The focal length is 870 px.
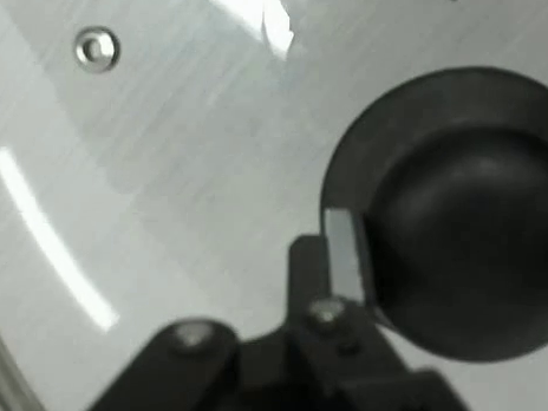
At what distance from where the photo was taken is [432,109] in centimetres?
16.4

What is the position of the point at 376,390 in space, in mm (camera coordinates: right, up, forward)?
(12, -22, 103)

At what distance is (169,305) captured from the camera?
0.398m

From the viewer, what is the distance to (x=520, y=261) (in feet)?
0.510

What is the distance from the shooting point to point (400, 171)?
6.22 inches

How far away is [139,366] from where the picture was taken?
116mm

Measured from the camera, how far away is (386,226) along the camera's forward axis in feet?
0.520

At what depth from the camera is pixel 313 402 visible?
11.8 cm

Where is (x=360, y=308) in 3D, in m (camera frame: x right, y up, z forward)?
(0.013, -0.015, 0.129)

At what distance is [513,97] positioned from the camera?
16.4 cm

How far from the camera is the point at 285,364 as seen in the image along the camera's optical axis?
0.124 meters
